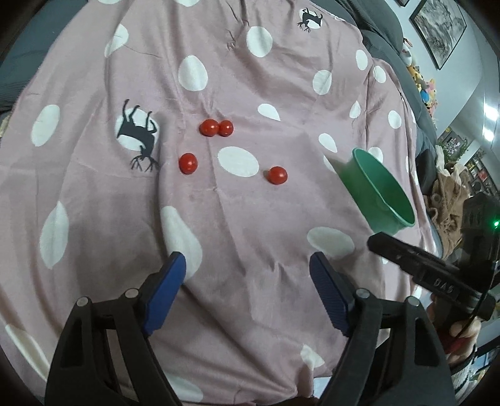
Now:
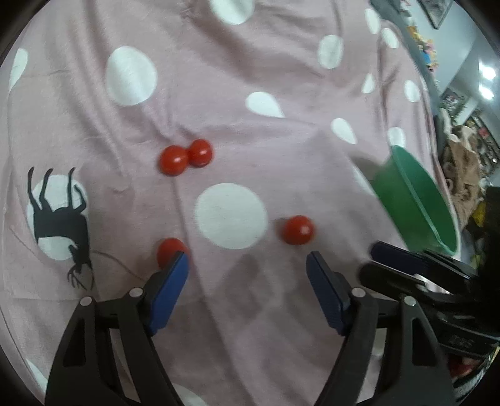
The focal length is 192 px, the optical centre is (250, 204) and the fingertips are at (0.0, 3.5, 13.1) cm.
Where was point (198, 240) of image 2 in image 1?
[217, 166]
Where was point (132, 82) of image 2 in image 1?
[195, 78]
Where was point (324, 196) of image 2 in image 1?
[299, 166]
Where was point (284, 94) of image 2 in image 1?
[284, 108]
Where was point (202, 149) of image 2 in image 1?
[227, 125]
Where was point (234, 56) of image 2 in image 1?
[255, 78]
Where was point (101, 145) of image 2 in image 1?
[174, 104]
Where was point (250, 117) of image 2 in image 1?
[259, 116]
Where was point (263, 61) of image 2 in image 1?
[273, 83]
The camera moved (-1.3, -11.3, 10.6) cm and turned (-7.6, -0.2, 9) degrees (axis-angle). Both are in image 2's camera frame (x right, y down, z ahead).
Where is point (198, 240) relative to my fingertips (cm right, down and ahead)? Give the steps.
Same point in image 1: (217, 166)
Lens distortion: small
With the camera's turn undone = (217, 166) rotated by (7.6, 0.2, -9) degrees = (209, 145)
Parallax in y = 145 - 240 = -95 px
Pixels from centre = 145 - 204 = -59 px
Depth = (focal length * move down - pixels from centre * move ahead) / parallax = (192 * (-11.3) - (-59) * 10.6) / (-95) = (-2169.6 - (-625.4)) / (-95) = -1544.2 / (-95) = 16.3 cm
Right of the camera: about -4.6 cm
Down from the camera: about 3.2 cm
Offset = (right, down, depth) - fingertips = (-4.6, 3.2, 16.3) - (0.0, 3.5, 13.1) = (-4.6, -0.3, 3.2) cm
If I closed now, would that point be between the fingertips? no
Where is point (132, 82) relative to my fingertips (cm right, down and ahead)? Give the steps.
Same point in image 1: (195, 78)
Lens distortion: too large to triangulate
Depth: about 13.4 cm
Right of the camera: about -11.6 cm
Down from the camera: about -12.0 cm
Offset = (right, down, depth) - fingertips = (-11.6, -12.0, 13.4) - (0.0, 3.5, 13.1) = (-11.6, -15.5, 0.3) cm
If I closed now, would that point be between the fingertips? no
